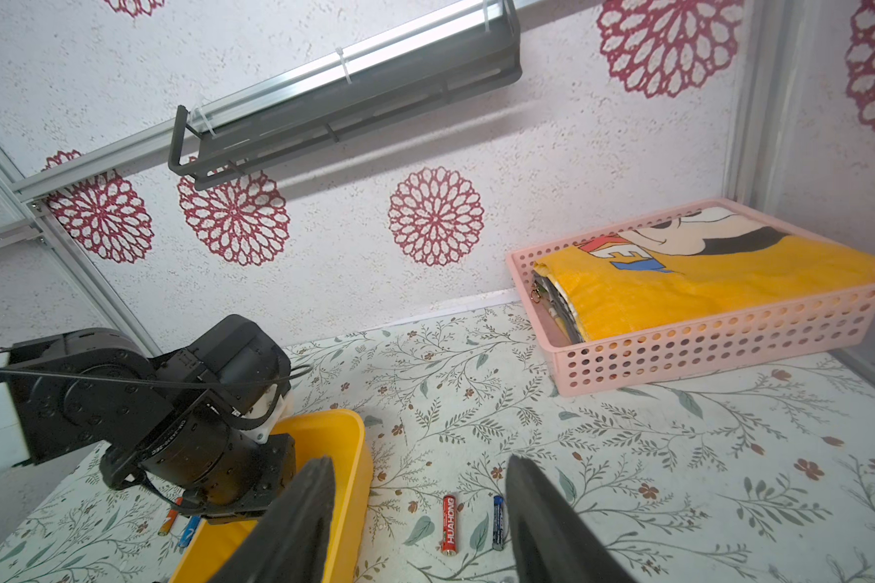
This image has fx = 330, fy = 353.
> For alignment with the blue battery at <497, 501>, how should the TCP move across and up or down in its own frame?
right by 7.6cm, then down by 23.4cm
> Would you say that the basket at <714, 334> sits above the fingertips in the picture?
yes
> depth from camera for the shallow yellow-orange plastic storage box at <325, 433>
42.8cm
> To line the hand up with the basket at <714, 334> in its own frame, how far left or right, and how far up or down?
right by 31.3cm, then down by 10.9cm
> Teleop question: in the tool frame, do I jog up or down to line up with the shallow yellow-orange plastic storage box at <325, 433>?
down
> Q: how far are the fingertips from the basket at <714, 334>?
40.6cm
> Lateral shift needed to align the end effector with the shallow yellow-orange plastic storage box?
left by 12.3cm
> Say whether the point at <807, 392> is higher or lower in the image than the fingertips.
higher
